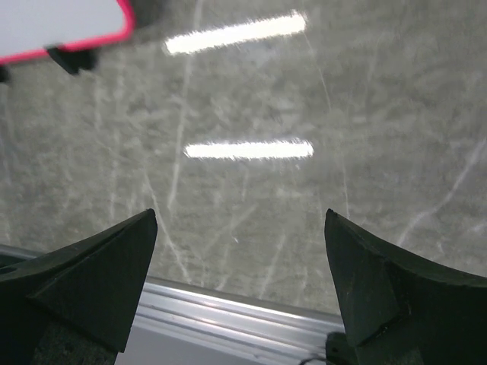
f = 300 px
Question for the scene: gripper goes 40 cm ahead in its facing direction — is the whiteboard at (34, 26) still beyond it? Write 1 for yes and 0 for no. 0
Need to know: does aligning with the whiteboard require a leftward move of the jaws? Write 1 for yes and 0 for no. 1
